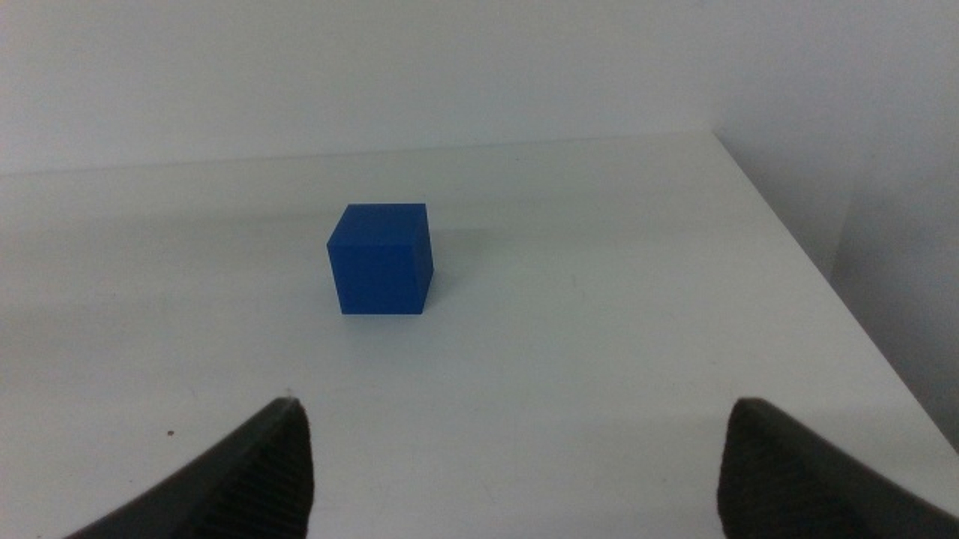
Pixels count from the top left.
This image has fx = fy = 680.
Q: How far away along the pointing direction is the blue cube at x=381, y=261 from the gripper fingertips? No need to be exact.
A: Around 0.27 m to go.
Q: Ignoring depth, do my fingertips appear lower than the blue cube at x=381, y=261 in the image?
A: Yes.
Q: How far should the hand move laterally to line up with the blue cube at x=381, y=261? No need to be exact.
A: Looks like 0.06 m left.
